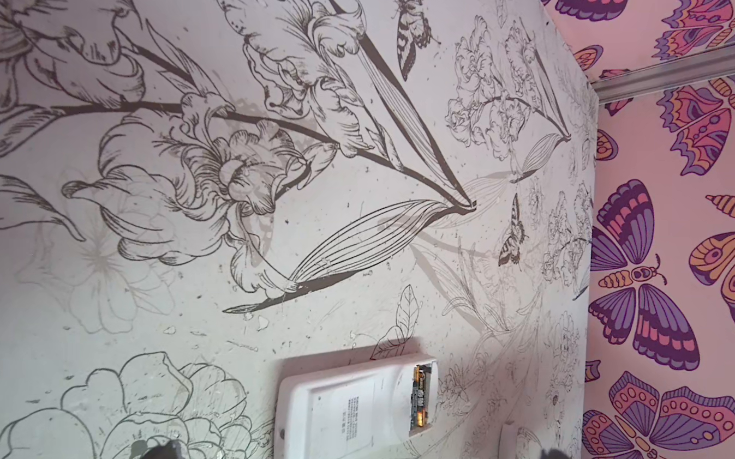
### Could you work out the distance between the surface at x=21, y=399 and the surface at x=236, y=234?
My estimate is 10.2 centimetres.

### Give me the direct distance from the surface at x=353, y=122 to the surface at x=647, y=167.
Around 70.8 centimetres, point to point.

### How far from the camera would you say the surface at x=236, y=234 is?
The surface at x=236, y=234 sits about 18.9 centimetres away.

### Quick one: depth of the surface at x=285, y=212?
Around 21.2 centimetres.

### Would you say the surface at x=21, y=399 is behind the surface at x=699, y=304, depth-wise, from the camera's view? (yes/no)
No.

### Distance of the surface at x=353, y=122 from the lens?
That's 25.5 centimetres.

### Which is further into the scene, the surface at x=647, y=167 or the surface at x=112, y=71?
The surface at x=647, y=167 is the farther one.

